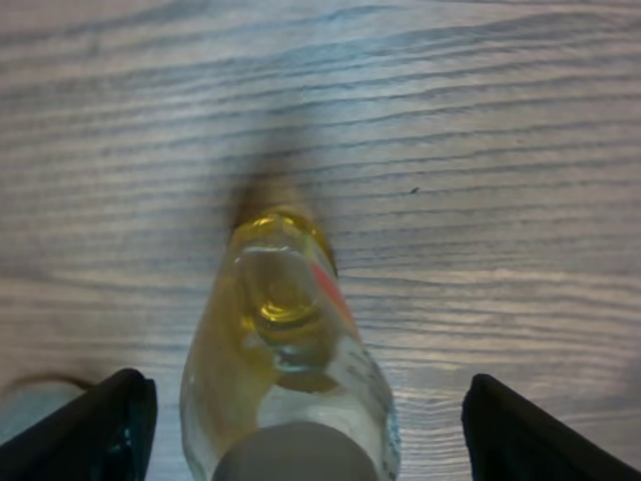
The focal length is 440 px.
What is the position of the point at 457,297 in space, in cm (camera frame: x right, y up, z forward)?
(6.9, -2.9, 22.3)

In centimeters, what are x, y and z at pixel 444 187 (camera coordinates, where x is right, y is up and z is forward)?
(5.9, 2.5, 20.9)

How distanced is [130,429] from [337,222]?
0.138 metres

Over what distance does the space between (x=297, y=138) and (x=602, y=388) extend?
0.706 ft

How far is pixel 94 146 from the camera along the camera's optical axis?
189mm

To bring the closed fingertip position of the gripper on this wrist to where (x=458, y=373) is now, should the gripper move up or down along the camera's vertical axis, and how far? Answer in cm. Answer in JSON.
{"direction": "down", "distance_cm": 3.7}

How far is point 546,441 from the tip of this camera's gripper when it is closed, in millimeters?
48

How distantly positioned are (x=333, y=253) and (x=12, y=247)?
5.94 inches

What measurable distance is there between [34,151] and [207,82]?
8.4 cm

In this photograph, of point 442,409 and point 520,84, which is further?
point 442,409

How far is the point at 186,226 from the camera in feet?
0.661

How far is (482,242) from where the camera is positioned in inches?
8.54

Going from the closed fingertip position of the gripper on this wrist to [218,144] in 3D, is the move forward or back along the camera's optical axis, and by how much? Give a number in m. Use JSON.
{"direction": "forward", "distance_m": 0.099}

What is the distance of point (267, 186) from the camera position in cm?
20.1

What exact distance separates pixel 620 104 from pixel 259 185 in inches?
6.82

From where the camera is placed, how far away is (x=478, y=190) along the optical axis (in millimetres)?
210

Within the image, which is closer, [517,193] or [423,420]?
[517,193]

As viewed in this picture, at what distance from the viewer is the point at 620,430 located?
0.251 meters

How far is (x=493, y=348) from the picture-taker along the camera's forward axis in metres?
0.231

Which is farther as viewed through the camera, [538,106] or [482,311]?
[482,311]

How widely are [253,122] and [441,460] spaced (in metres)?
0.209

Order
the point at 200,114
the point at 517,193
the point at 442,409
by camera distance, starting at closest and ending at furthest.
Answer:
the point at 200,114
the point at 517,193
the point at 442,409

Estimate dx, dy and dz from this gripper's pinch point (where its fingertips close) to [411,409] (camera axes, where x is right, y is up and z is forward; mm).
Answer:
(54, -57, 141)

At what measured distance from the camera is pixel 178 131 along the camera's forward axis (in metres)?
0.191

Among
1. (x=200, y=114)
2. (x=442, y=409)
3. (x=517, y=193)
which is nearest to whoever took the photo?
(x=200, y=114)

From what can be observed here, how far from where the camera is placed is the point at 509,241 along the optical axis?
218 millimetres

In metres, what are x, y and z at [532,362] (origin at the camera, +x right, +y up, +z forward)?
(0.113, -0.066, 0.236)
